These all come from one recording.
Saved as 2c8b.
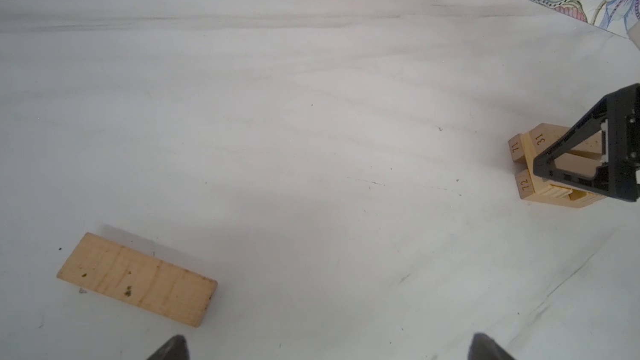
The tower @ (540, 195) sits 27.1 centimetres from the camera.
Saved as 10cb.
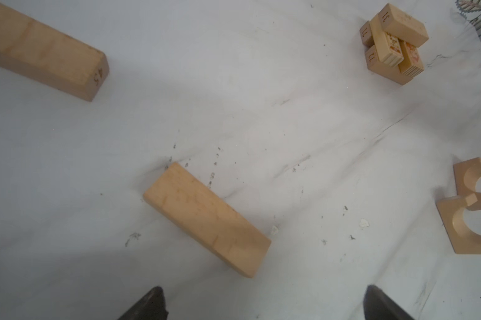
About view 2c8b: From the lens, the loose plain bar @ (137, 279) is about 15.8 centimetres away.
